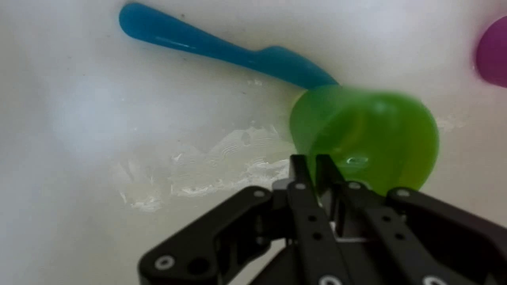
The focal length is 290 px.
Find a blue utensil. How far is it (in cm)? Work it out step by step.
Location: (238, 54)
Endpoints: (119, 15), (337, 82)
Span in the image = √((337 − 119)² + (82 − 15)²) = 228 px
Real span ≈ 16.2 cm
Distance = focal length × real span / span in the image = 290 × 16.2 / 228 = 20.6 cm
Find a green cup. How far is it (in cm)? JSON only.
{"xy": [376, 138], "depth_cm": 18.6}
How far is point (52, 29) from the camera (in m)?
0.19
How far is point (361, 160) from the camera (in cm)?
19.1
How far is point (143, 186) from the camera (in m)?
0.23
